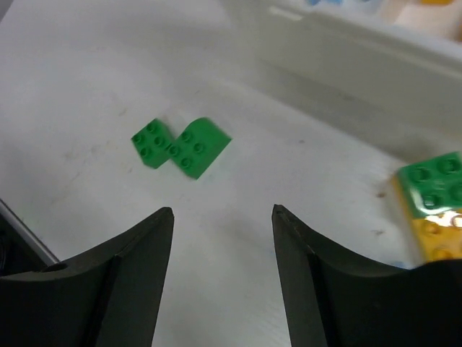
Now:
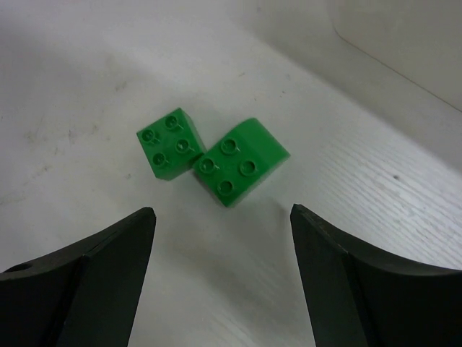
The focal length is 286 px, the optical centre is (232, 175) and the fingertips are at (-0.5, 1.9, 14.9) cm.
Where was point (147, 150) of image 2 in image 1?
[137, 147]
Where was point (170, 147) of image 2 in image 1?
[151, 143]
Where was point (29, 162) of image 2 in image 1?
[68, 172]
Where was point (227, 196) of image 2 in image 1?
[189, 167]
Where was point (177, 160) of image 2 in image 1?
[156, 150]
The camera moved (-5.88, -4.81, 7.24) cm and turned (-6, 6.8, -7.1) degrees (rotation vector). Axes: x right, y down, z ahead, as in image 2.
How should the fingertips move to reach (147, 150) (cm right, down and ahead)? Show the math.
Match in image 1: (137, 147)
Lens distortion: small
Without the rotation = (137, 147) rotated by (6, -6.8, 7.1) degrees = (102, 100)
Parallax in y = 100 - 150 = -50 px
Pixels from centre = 100 - 175 = -75 px
Depth = (focal length × move down - pixels from centre × move ahead) / parallax = (286 × (-4.81) - (-75) × 7.24) / (-50) = (-1375.66 - (-543)) / (-50) = -832.66 / (-50) = 16.7 cm
Right of the camera = (x - centre x) × depth / focal length = (147 - 232) × 16.7 / 286 = -5.0 cm
Down from the camera = (y - centre y) × depth / focal length = (150 - 175) × 16.7 / 286 = -1.5 cm
From the fingertips = (right, down, depth) - fingertips = (-5.0, -1.5, 16.7) - (-0.5, 1.9, 14.9) = (-4.5, -3.4, 1.8) cm
If I closed now, would that point be between the fingertips? no
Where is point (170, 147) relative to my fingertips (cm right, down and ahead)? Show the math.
Match in image 1: (151, 143)
Lens distortion: small
Without the rotation = (151, 143) rotated by (6, -6.8, 7.1) degrees = (118, 98)
Parallax in x = 118 - 170 = -52 px
Pixels from centre = 118 - 232 = -114 px
Depth = (focal length × move right - pixels from centre × move ahead) / parallax = (286 × (-5.88) - (-114) × 7.24) / (-52) = (-1681.68 - (-825.36)) / (-52) = -856.32 / (-52) = 16.5 cm
Right of the camera = (x - centre x) × depth / focal length = (170 - 232) × 16.5 / 286 = -3.6 cm
Down from the camera = (y - centre y) × depth / focal length = (147 - 175) × 16.5 / 286 = -1.6 cm
From the fingertips = (right, down, depth) - fingertips = (-3.6, -1.6, 16.5) - (-0.5, 1.9, 14.9) = (-3.1, -3.5, 1.6) cm
If I closed now, would that point be between the fingertips? no
